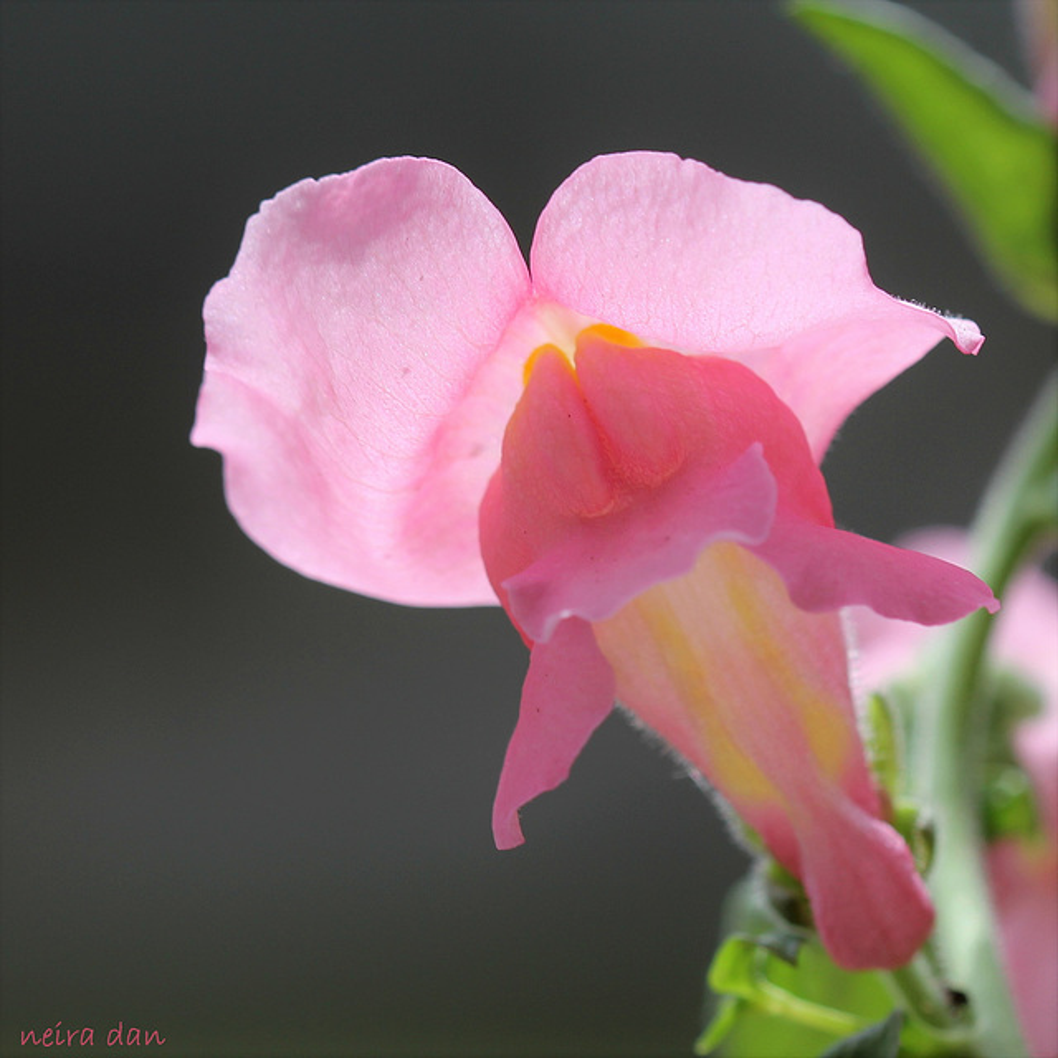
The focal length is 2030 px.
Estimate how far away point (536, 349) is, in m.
0.083
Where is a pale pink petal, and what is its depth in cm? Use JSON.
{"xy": [733, 281], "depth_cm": 7.7}
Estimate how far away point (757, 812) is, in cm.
8.9
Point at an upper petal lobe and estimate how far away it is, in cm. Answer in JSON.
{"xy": [364, 377], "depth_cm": 8.0}
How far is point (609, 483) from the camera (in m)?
0.082
